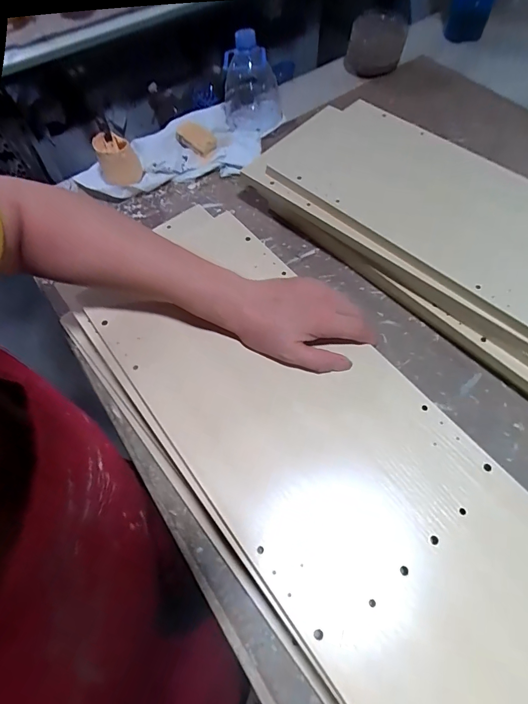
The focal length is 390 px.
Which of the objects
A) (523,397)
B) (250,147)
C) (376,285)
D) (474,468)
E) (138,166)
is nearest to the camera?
(474,468)

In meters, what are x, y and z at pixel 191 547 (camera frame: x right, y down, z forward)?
(-0.070, 0.188, 0.378)

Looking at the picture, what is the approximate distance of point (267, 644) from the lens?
13.15 inches

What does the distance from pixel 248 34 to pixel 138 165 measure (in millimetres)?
273

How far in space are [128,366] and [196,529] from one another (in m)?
0.170

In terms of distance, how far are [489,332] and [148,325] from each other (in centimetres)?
35.8

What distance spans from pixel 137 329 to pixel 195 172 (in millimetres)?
378

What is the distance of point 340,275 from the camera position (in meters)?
0.525

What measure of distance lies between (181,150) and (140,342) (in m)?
0.451

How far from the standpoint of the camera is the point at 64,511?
197 millimetres

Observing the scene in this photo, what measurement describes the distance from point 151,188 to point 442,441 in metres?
0.577

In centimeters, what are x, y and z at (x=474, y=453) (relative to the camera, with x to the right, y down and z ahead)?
(16.9, 8.2, 31.5)

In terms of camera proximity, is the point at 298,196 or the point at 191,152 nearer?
the point at 298,196

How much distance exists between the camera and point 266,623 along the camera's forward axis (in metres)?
0.338

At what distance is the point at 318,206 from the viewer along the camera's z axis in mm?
506

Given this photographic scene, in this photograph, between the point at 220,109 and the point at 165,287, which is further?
the point at 220,109

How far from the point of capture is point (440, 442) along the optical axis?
0.321 meters

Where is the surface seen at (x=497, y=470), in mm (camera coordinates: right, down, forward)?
(184, 93, 309)

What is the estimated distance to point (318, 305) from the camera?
346 mm

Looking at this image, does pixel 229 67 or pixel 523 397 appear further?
pixel 229 67

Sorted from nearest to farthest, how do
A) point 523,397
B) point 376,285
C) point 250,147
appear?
point 523,397
point 376,285
point 250,147

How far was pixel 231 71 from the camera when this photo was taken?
0.669 m

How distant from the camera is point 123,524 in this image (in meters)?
0.278
